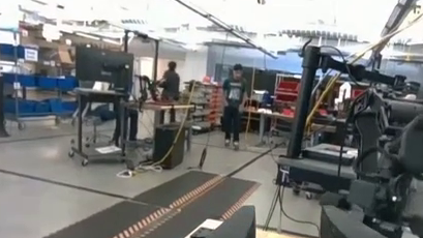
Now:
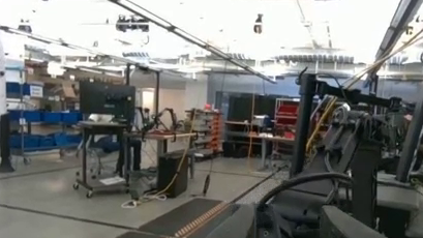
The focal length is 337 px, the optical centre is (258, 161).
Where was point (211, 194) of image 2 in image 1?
[207, 167]
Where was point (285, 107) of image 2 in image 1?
[286, 83]
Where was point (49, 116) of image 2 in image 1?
[44, 81]
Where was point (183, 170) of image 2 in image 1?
[180, 142]
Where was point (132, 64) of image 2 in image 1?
[131, 31]
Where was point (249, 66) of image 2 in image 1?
[251, 39]
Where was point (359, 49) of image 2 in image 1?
[363, 28]
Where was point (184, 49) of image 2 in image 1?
[185, 17]
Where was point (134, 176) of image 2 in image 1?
[131, 146]
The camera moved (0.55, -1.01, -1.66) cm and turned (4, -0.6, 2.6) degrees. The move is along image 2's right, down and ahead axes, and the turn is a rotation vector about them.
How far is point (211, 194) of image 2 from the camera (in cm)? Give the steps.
Same point in image 1: (207, 167)
Lens distortion: small
Without the rotation = (207, 167) rotated by (-4, 0.6, -2.6) degrees = (211, 193)
Parallax in y = 193 - 194 = -1 px, too small to triangulate
Depth ≈ 457.2 cm
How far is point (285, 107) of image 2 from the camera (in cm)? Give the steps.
Same point in image 1: (286, 83)
Lens distortion: small
Without the rotation = (286, 83) rotated by (-4, 0.6, -2.6) degrees = (286, 106)
Parallax in x = 286 - 285 = 1 px, too small to triangulate
Depth ≈ 592.6 cm
